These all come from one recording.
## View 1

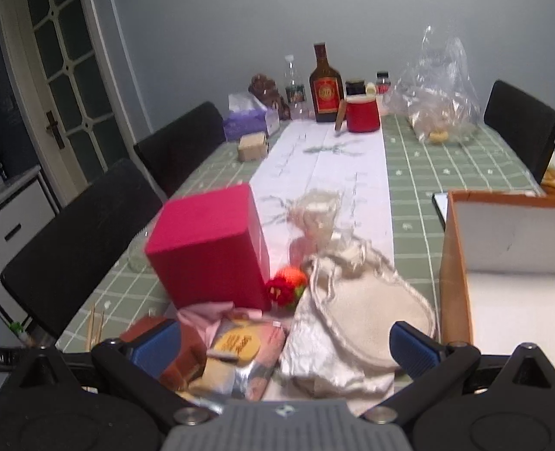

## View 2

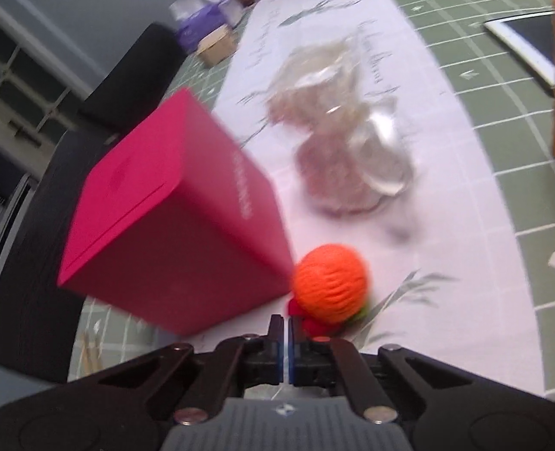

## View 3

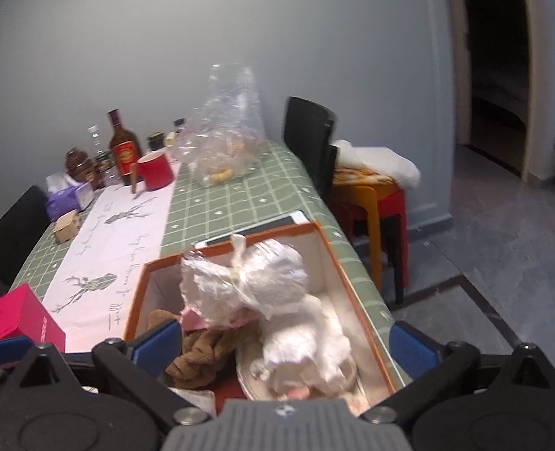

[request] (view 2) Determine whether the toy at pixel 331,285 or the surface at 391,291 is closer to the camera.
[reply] The toy at pixel 331,285
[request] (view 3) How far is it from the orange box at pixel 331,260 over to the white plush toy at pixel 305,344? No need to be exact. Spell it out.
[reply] Nine centimetres
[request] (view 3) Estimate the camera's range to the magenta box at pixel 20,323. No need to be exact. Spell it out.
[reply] Thirty-one centimetres
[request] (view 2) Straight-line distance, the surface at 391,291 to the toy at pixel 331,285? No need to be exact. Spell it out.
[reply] Six centimetres
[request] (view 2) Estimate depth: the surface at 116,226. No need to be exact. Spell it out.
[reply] Fifteen centimetres
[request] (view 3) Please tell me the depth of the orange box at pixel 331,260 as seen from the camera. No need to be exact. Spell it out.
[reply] Thirty-two centimetres
